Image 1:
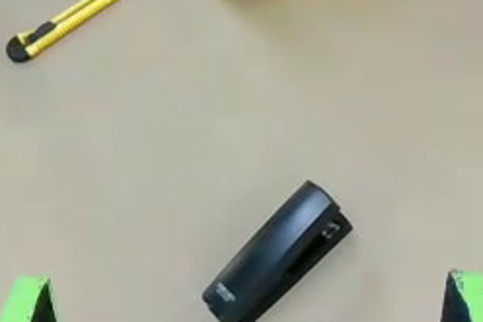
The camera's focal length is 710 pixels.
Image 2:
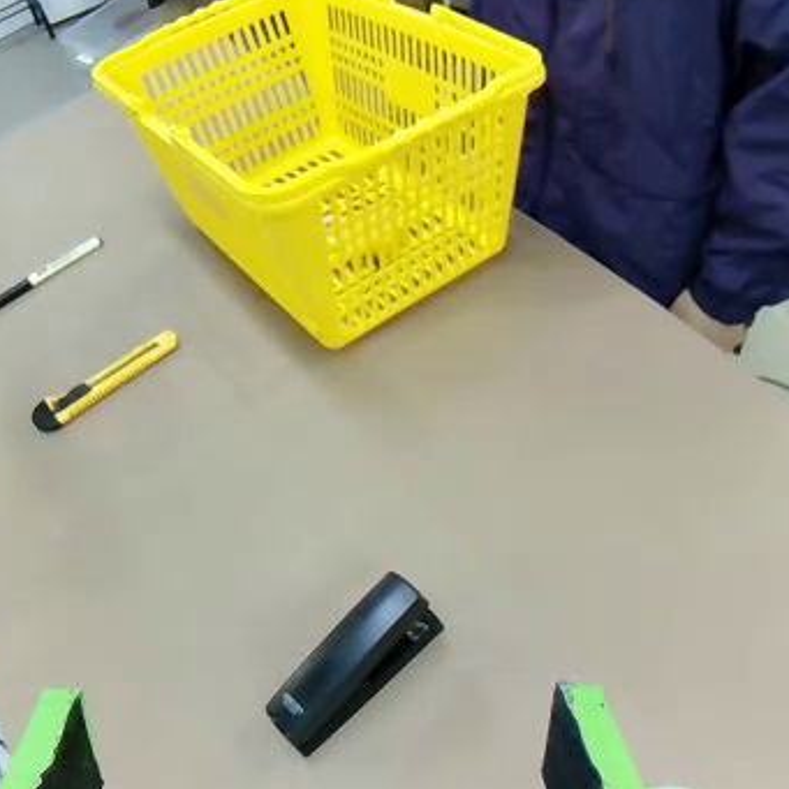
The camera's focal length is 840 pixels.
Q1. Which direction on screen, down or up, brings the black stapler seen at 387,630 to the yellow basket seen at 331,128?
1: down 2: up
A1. 2

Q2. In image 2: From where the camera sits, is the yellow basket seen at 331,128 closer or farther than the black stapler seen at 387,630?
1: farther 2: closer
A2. 1

